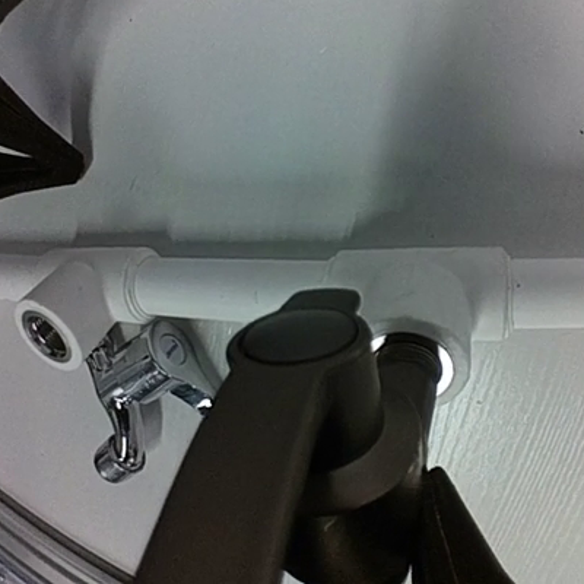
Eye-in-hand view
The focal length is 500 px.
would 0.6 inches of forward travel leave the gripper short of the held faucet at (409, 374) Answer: yes
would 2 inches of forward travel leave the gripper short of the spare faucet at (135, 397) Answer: yes
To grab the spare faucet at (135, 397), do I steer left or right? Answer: Left, as far as I can tell.
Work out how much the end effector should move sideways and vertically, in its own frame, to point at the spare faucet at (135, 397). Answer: Shift 4.2 inches left and 2.8 inches down.
